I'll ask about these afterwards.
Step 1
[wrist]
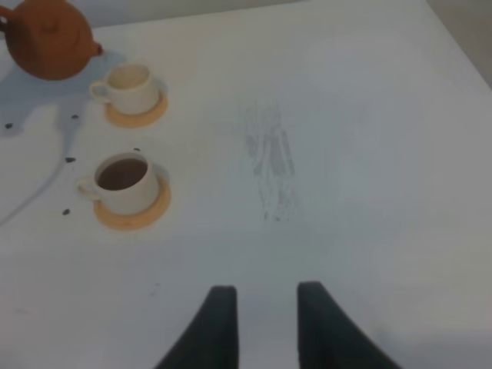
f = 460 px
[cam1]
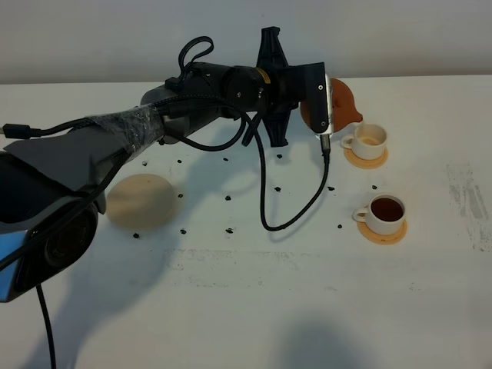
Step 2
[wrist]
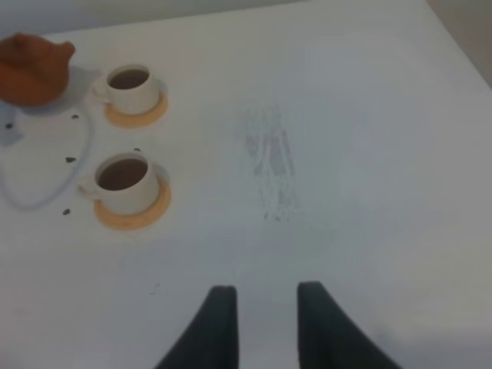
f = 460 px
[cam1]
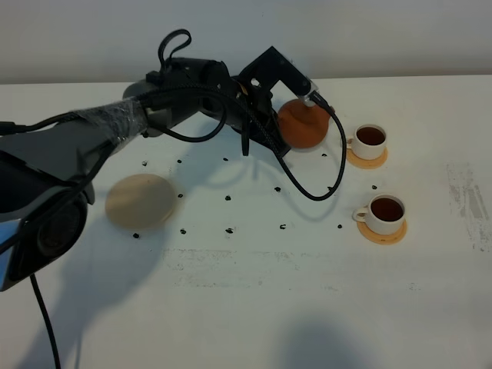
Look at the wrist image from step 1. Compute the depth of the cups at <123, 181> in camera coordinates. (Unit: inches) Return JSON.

{"result_in": 16.7}

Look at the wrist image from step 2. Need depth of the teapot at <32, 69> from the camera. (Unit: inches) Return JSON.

{"result_in": 18.9}

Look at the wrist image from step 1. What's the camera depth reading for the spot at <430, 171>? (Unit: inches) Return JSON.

{"result_in": 17.2}

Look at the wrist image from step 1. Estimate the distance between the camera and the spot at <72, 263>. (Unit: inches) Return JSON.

{"result_in": 15.8}

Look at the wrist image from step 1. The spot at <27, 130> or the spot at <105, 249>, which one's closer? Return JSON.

{"result": "spot at <105, 249>"}

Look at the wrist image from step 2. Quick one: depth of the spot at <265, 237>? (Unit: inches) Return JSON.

{"result_in": 15.9}

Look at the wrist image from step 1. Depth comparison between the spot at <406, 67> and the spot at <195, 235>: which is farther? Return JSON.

{"result": "spot at <406, 67>"}

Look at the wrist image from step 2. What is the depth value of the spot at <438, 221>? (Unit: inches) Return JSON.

{"result_in": 15.7}

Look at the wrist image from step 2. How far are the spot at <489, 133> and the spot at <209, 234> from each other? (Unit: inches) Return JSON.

{"result_in": 11.6}

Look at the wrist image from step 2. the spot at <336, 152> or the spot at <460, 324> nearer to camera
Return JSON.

{"result": "spot at <460, 324>"}

